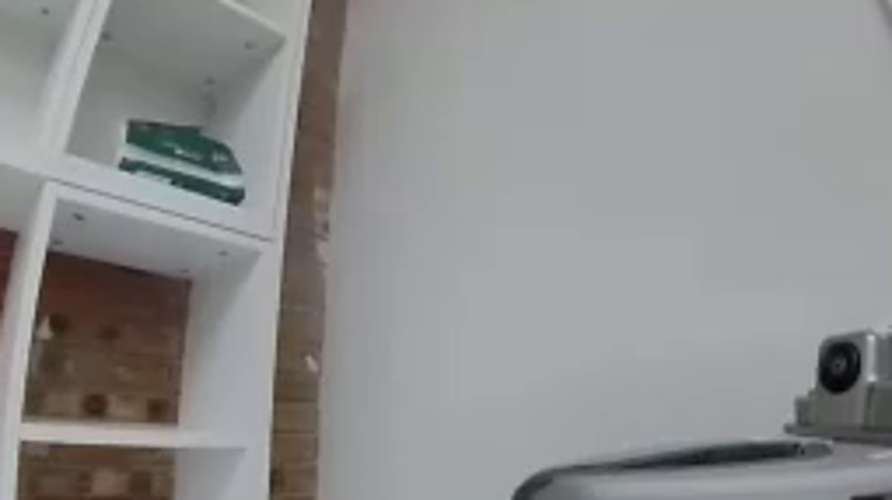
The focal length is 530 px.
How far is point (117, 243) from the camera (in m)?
0.65
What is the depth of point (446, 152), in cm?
99.3
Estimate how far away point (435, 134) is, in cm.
102.3
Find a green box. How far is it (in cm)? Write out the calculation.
Location: (176, 162)
Edges: (124, 141), (243, 173)
Span in pixels = sqrt((243 - 124)**2 + (173 - 141)**2) = 123 px
Real span ~ 15.5 cm
Distance = focal length * real span / span in pixels = 530 * 15.5 / 123 = 66.8 cm
